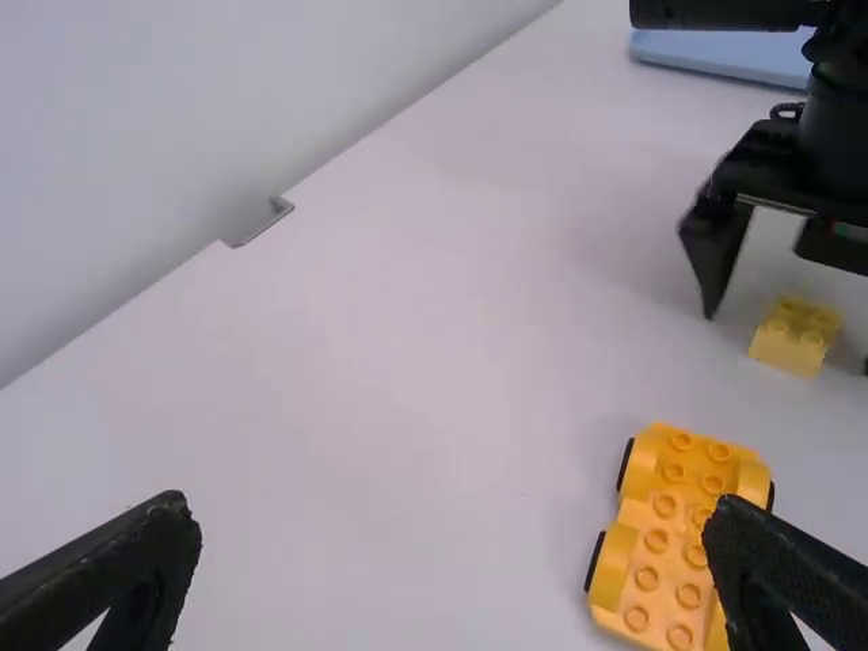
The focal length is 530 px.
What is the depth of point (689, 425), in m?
0.27
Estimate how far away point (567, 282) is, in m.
0.35
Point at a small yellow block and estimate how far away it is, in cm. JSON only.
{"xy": [794, 338], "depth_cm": 26.8}
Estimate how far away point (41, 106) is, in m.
0.35
